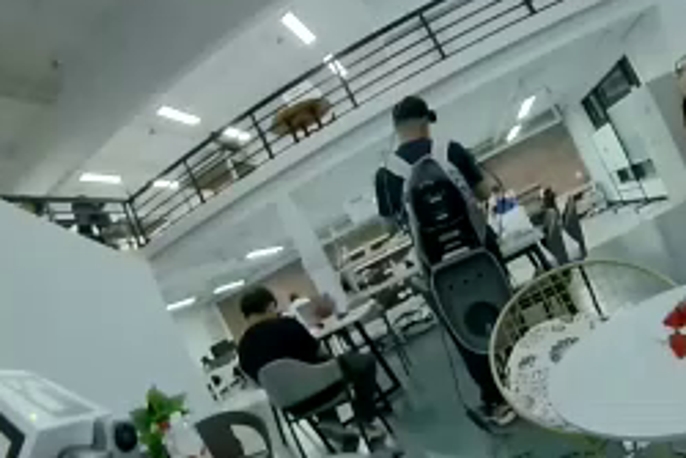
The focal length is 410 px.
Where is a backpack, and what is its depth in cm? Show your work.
Pixel: (443, 212)
Opposite edges: (422, 159), (456, 251)
Apparent size = sqrt((456 - 422)^2 + (251 - 159)^2) = 98 px
True size ≈ 43.3 cm
Depth = focal length * true size / apparent size = 410 * 43.3 / 98 = 181.2 cm
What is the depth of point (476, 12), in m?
4.775
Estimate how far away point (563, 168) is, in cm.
691.4
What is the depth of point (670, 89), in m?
4.469
